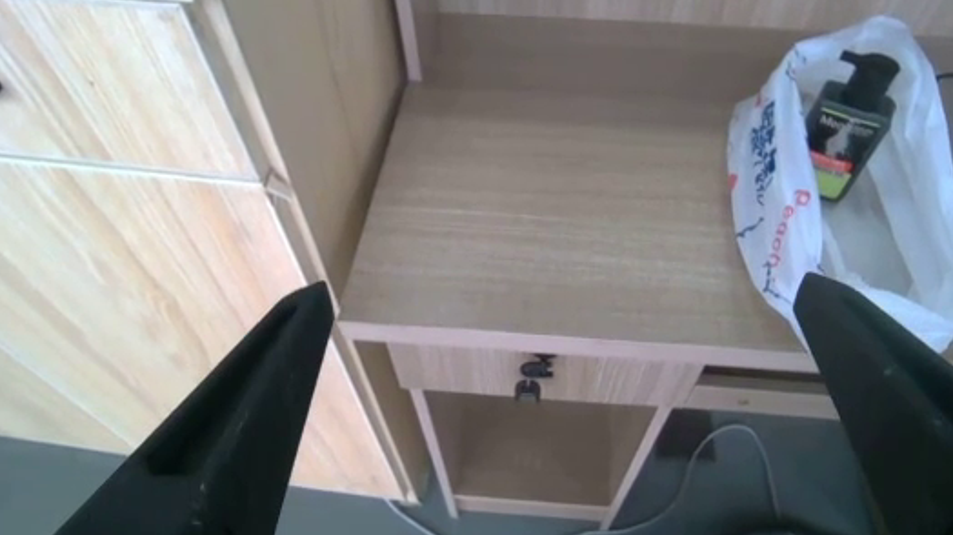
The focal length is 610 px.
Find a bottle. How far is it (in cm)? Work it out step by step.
Location: (846, 122)
Opposite edges: (815, 105), (880, 141)
Size in pixels = sqrt((880 - 815)**2 + (141 - 105)**2) = 74 px
Real size ~ 6.3 cm
Distance = focal length * real size / size in pixels = 610 * 6.3 / 74 = 51.9 cm
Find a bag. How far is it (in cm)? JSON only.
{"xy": [892, 241], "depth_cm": 52.6}
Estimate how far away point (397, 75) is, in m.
0.658
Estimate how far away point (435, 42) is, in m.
0.715
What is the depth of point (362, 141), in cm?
58.8
